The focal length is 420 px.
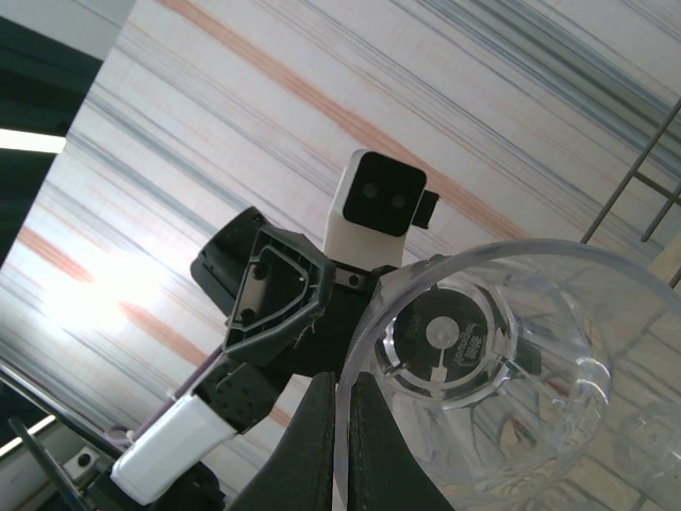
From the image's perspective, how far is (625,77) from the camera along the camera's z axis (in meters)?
0.599

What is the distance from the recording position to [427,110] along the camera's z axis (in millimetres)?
685

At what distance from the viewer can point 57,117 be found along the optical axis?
2.964 metres

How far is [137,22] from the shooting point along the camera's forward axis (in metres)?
0.718

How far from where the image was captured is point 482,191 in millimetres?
694

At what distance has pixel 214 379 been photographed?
13.22 inches

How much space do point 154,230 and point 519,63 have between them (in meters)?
0.685

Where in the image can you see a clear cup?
(500, 351)

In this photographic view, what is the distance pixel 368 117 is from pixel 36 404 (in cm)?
85.2

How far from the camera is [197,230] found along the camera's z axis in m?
0.763

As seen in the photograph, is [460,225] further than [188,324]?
No

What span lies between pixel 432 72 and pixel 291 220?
0.339 m

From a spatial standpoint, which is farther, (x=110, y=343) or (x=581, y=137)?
(x=110, y=343)

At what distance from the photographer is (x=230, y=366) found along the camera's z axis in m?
0.325

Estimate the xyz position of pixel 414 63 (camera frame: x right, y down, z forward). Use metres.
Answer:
(0.124, -0.307, 0.676)

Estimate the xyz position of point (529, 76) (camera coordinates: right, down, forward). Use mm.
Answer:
(301, -278, 655)

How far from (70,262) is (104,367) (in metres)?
0.219
